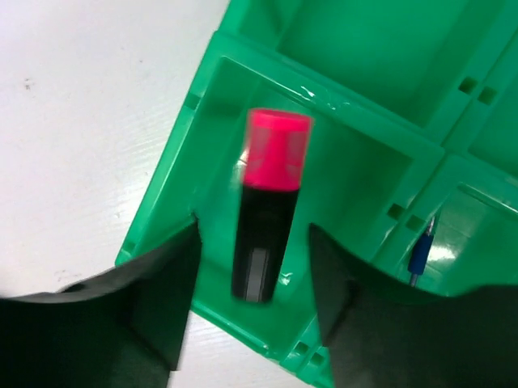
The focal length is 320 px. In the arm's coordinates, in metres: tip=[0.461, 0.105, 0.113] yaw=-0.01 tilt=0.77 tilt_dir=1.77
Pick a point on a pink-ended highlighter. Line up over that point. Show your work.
Pink-ended highlighter: pixel (278, 132)
Where the gripper would land: (253, 232)
Offset right in the picture ≈ 0.013 m
Offset up in the picture ≈ 0.045 m
Picture right, in the arm's axes = (cos(yaw), sin(yaw)) = (cos(-0.01), sin(-0.01)) = (1.000, -0.010)
Picture up, in the arm's axes = (-sin(yaw), cos(yaw)) = (0.010, 1.000)
Move = offset right * picture right + offset up * picture up = 0.013 * (1.000, -0.010) + 0.045 * (0.010, 1.000) = (0.013, 0.045) m
Goal = tip + move = (0.461, 0.105) + (0.013, 0.045) = (0.474, 0.150) m
Distance to move = sqrt(0.013^2 + 0.045^2) = 0.047 m
Lined up already (within 0.02 m)? 0.047 >= 0.02, so no
